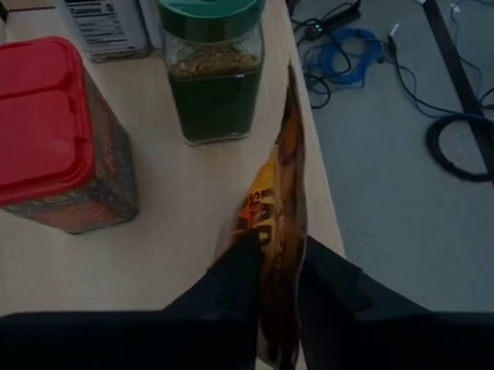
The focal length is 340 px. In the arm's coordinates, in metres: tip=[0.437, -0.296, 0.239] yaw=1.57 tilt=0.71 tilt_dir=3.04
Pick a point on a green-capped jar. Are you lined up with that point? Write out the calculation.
Green-capped jar: pixel (212, 67)
Spot straight below the gripper: (250, 269)
Error right in the image: about -0.024 m
Error up in the image: about 0.071 m
Image right, in the arm's axes = (cos(yaw), sin(yaw)) = (cos(1.57), sin(1.57)) = (0.001, 1.000)
Image up, in the arm's axes = (-sin(yaw), cos(yaw)) = (-1.000, 0.001)
Move = error right * image right + error up * image up = -0.024 * (0.001, 1.000) + 0.071 * (-1.000, 0.001) = (-0.071, -0.024) m
Goal = tip + move = (0.437, -0.296) + (-0.071, -0.024) = (0.366, -0.320) m
Distance to move = sqrt((-0.071)^2 + (-0.024)^2) = 0.075 m
Lined up (within 0.02 m)? 0.075 >= 0.02, so no
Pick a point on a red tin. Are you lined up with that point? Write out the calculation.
Red tin: pixel (33, 134)
Spot straight below the gripper: (250, 269)
Error right in the image: about -0.087 m
Error up in the image: about 0.039 m
Image right, in the arm's axes = (cos(yaw), sin(yaw)) = (cos(1.57), sin(1.57)) = (0.001, 1.000)
Image up, in the arm's axes = (-sin(yaw), cos(yaw)) = (-1.000, 0.001)
Move = error right * image right + error up * image up = -0.087 * (0.001, 1.000) + 0.039 * (-1.000, 0.001) = (-0.039, -0.087) m
Goal = tip + move = (0.437, -0.296) + (-0.039, -0.087) = (0.398, -0.383) m
Distance to move = sqrt((-0.039)^2 + (-0.087)^2) = 0.095 m
Lined up (within 0.02 m)? 0.095 >= 0.02, so no
